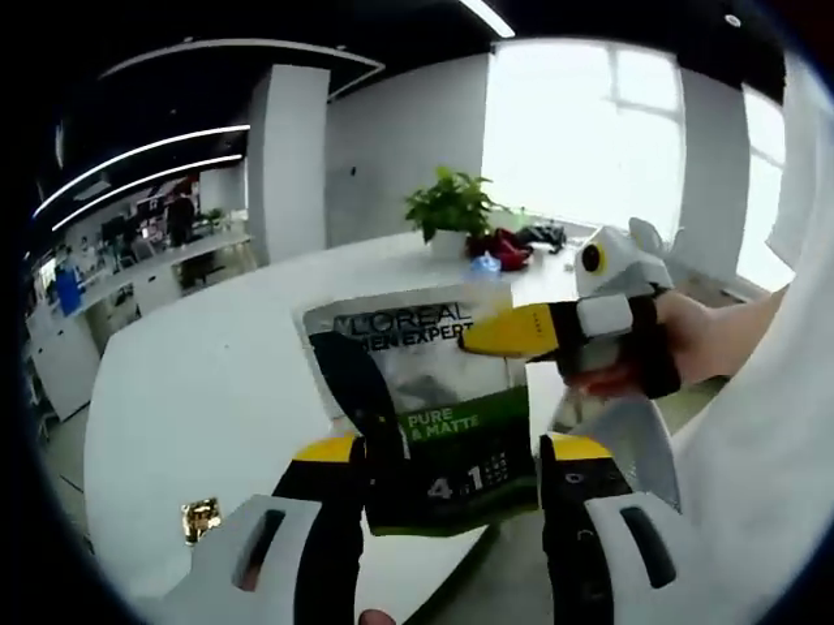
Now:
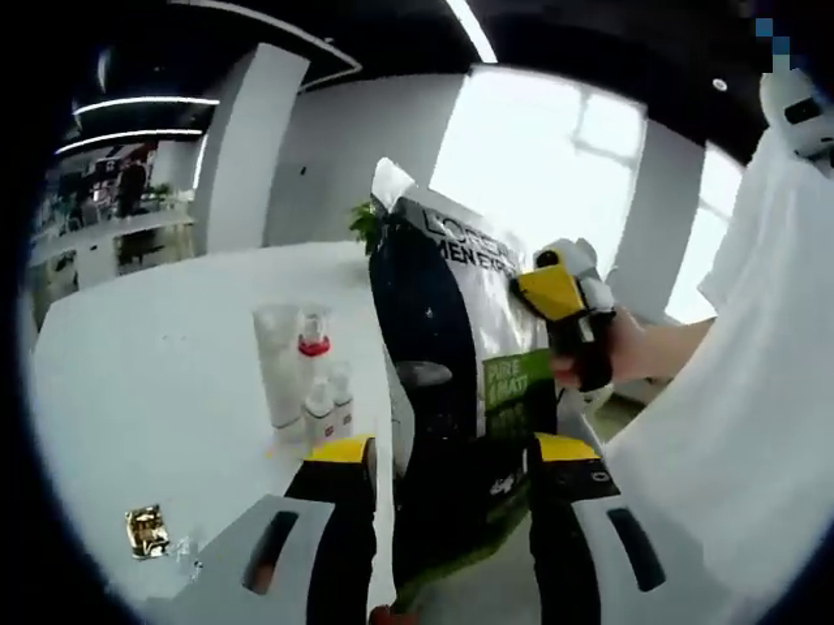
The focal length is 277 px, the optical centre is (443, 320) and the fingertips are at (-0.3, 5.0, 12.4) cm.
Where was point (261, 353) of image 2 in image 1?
[307, 351]
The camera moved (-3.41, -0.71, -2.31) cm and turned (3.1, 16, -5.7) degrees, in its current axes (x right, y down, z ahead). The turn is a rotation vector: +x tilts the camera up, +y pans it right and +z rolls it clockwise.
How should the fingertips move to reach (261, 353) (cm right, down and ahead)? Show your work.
Match in image 1: (307, 351)
Lens distortion: too large to triangulate
Estimated depth: about 23.1 cm
Right of the camera: about -18.2 cm
Down from the camera: about 3.3 cm
From the fingertips = (right, down, depth) - fingertips = (-18.2, 3.3, 23.1) - (-0.3, 5.0, 12.4) = (-17.9, -1.7, 10.7) cm
Is that point where the fingertips would close? no
